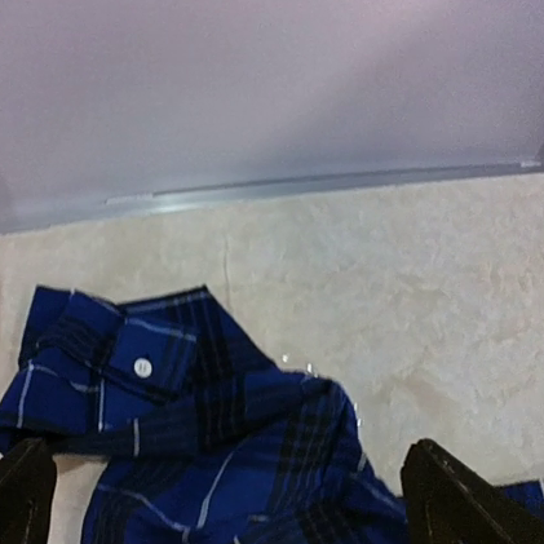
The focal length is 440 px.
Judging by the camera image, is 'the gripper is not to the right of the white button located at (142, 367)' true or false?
false
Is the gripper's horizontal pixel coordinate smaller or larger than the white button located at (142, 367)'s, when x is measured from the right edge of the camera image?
smaller
